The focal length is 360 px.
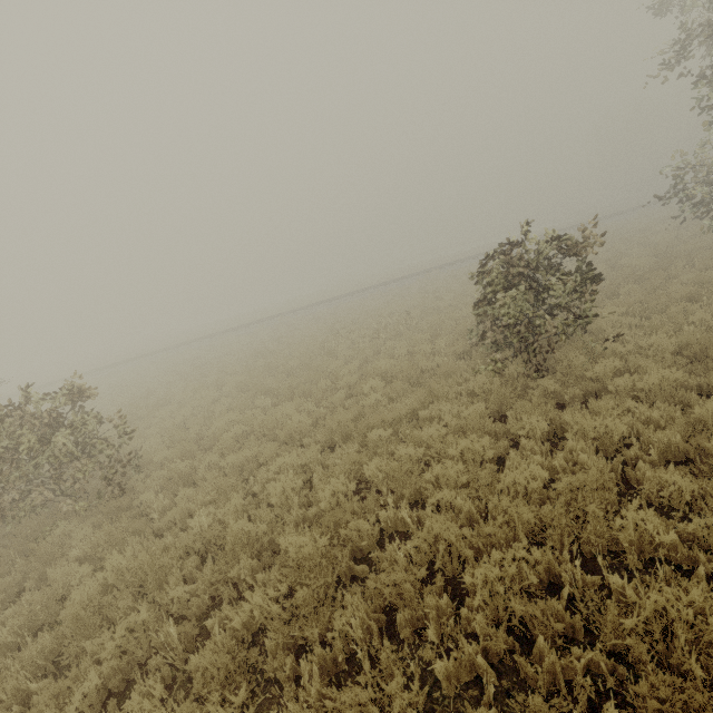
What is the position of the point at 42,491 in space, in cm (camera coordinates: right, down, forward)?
(-640, 276, 727)

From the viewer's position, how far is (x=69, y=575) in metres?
5.80

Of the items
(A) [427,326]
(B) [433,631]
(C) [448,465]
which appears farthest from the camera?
(A) [427,326]

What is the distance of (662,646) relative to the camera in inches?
113

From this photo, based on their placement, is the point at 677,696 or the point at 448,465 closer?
the point at 677,696

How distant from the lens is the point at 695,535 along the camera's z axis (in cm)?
358

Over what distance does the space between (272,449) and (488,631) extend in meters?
5.22

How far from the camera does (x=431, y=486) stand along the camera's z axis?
17.4ft

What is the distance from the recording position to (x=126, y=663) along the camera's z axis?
4.13 m

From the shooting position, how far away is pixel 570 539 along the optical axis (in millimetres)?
3922

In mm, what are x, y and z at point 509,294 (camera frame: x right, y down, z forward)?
(3115, -1257, 7250)

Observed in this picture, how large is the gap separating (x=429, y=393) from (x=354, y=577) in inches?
168

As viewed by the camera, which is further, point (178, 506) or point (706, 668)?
point (178, 506)

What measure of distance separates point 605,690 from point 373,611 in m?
2.06

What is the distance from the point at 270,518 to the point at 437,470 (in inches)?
107

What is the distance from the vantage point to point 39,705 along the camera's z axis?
3.62 m

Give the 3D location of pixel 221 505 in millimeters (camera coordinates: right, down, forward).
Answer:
(-2437, 2677, 6418)

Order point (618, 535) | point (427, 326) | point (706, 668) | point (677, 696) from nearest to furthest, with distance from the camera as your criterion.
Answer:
1. point (677, 696)
2. point (706, 668)
3. point (618, 535)
4. point (427, 326)

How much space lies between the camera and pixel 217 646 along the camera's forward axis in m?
3.96

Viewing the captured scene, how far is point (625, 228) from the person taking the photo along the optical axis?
80.7 feet

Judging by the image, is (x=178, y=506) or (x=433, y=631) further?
(x=178, y=506)
